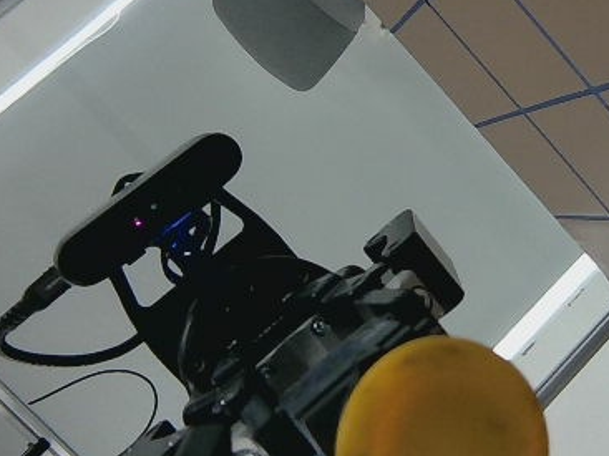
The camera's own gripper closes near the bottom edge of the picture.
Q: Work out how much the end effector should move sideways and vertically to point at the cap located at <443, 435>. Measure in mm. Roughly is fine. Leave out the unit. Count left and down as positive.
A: [3, -14]
